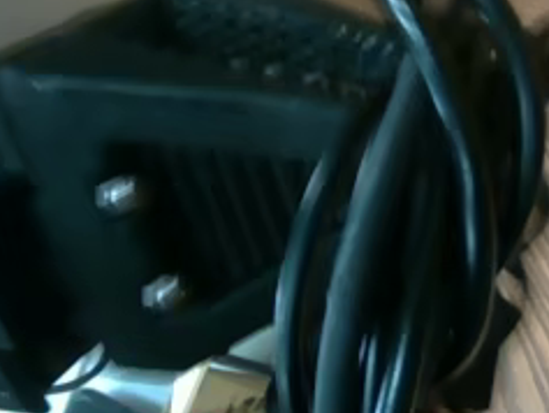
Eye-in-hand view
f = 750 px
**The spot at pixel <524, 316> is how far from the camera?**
402 mm.

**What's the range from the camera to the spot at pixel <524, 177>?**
94 mm.

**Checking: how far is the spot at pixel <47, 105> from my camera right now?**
126 mm.

